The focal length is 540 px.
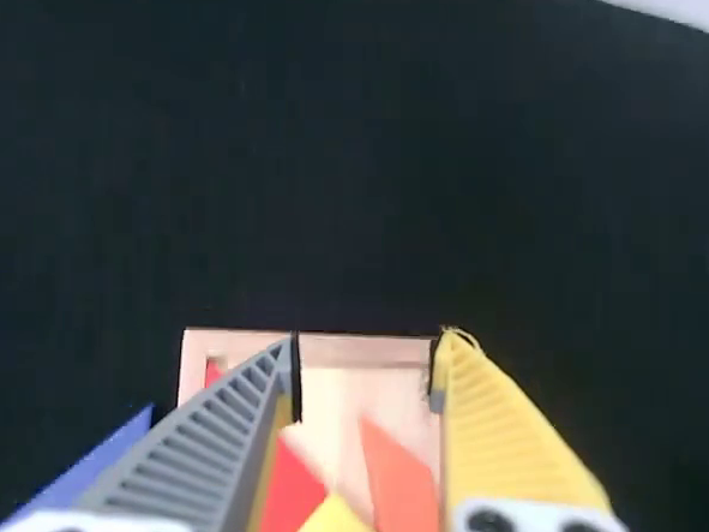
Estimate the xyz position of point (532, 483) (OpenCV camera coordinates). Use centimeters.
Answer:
(2.7, 3.3, 8.4)

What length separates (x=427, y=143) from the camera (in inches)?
9.81

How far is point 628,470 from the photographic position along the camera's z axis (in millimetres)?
242

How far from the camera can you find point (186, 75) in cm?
22.3

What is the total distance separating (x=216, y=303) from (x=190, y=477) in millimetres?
127

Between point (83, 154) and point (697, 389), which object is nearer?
point (83, 154)

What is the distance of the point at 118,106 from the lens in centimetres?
21.1

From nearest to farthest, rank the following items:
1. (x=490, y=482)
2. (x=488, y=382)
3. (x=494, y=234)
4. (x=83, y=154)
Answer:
(x=490, y=482) < (x=488, y=382) < (x=83, y=154) < (x=494, y=234)

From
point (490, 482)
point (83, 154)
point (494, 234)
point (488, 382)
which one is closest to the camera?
point (490, 482)

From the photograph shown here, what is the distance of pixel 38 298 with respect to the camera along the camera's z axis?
0.188 meters

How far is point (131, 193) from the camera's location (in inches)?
8.08

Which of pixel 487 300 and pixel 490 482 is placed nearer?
pixel 490 482

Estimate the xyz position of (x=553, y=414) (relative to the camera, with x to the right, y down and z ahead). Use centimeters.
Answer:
(8.5, 6.3, 23.7)

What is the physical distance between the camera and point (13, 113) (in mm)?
199

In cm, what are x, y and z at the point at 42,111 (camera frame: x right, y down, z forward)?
(-11.8, -5.9, 20.2)

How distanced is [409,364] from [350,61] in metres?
0.137

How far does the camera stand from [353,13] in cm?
25.4

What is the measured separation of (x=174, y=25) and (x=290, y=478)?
7.34 inches

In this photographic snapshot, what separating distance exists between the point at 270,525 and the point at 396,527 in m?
0.049

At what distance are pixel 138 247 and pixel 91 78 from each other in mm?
71

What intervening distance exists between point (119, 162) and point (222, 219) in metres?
0.044

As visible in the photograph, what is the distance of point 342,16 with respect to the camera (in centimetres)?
25.2

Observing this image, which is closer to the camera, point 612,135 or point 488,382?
point 488,382
